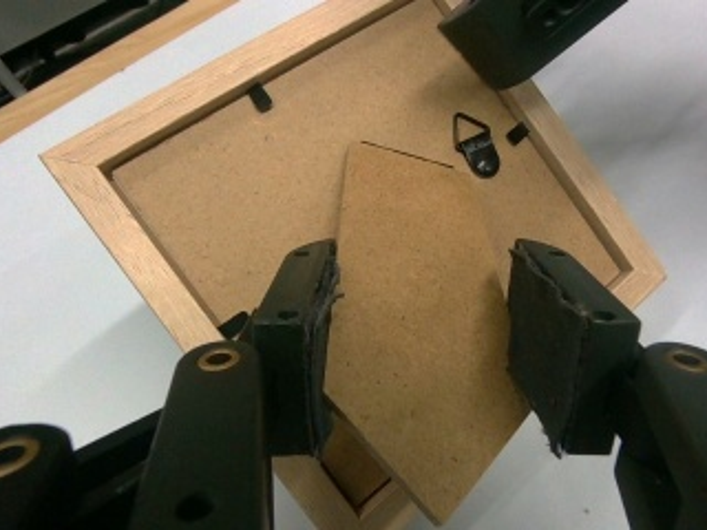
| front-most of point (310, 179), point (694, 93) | point (310, 179) |
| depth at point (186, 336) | 4.0 inches |
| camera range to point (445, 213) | 4.3 inches |
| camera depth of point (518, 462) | 5.3 inches |
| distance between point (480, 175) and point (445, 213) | 1.1 inches |
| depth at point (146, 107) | 4.3 inches |
